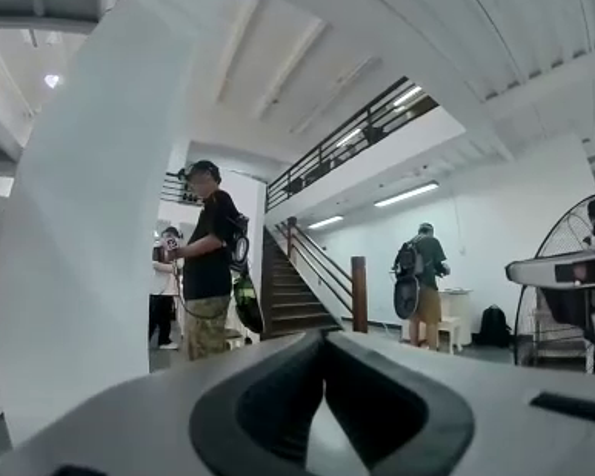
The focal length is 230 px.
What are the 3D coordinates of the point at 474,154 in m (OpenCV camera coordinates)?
(2.472, -1.164, 2.578)

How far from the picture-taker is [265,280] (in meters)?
2.50

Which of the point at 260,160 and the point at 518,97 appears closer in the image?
the point at 518,97

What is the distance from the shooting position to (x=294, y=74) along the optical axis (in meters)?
5.28

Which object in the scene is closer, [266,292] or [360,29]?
[360,29]

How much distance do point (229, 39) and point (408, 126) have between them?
4.66 meters

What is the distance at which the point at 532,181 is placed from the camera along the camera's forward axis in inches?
81.15

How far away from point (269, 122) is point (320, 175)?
3880 mm

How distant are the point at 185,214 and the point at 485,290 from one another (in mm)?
6447

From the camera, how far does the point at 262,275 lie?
2.50 meters

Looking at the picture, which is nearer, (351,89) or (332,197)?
(332,197)

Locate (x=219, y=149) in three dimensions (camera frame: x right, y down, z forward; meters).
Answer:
(-2.446, -2.680, 6.702)

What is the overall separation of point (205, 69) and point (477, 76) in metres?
6.16

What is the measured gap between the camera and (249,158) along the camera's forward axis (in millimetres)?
7340

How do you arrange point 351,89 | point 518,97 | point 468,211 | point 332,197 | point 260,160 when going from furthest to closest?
point 260,160 → point 351,89 → point 332,197 → point 468,211 → point 518,97

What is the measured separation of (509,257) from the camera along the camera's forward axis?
233.6 cm

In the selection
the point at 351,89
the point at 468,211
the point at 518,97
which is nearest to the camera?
the point at 518,97

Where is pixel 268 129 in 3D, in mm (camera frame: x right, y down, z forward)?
(-1033, -3626, 7298)

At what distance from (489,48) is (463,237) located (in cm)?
257.6

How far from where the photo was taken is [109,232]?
284 millimetres

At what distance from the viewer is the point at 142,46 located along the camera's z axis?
31.4 cm

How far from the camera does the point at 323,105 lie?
607.9cm

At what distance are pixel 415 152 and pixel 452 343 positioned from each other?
2463 millimetres
